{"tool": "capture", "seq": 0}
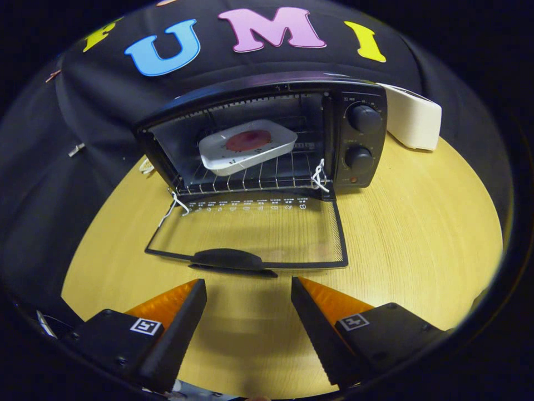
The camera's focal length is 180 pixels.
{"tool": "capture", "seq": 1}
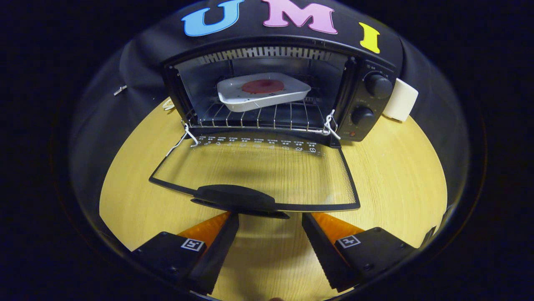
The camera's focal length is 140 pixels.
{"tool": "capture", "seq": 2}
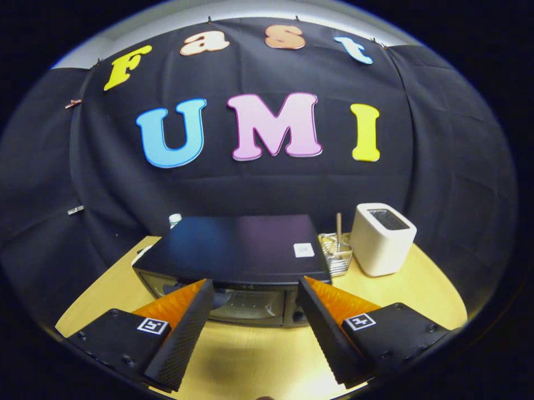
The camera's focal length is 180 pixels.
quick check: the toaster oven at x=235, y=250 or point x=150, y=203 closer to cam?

the toaster oven at x=235, y=250

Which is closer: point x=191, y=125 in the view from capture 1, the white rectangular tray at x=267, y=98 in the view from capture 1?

the white rectangular tray at x=267, y=98 in the view from capture 1

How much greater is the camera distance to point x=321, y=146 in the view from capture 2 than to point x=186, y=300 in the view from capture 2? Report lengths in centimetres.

approximately 60.9 cm

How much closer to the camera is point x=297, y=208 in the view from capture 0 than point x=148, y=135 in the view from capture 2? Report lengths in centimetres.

34.0 cm

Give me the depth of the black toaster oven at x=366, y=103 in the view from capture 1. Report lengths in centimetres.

approximately 14.4 cm

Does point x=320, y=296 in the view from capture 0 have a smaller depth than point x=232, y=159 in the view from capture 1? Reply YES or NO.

YES

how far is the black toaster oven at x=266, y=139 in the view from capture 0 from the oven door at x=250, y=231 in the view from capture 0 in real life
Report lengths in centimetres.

approximately 16.5 cm

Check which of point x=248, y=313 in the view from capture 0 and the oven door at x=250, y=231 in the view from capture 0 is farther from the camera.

the oven door at x=250, y=231 in the view from capture 0

